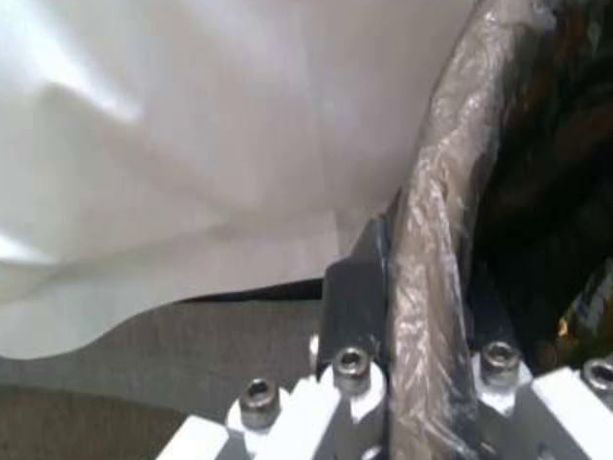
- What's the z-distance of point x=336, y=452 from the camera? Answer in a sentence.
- Point x=336, y=452 has a depth from the camera of 3.4 inches.
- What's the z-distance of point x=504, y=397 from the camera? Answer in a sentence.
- Point x=504, y=397 has a depth from the camera of 3.7 inches.
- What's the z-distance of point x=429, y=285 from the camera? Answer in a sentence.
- Point x=429, y=285 has a depth from the camera of 4.0 inches.
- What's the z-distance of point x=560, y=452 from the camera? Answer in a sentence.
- Point x=560, y=452 has a depth from the camera of 3.0 inches.
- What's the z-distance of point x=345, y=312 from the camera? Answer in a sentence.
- Point x=345, y=312 has a depth from the camera of 4.5 inches.
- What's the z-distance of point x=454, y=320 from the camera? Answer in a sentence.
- Point x=454, y=320 has a depth from the camera of 3.9 inches.
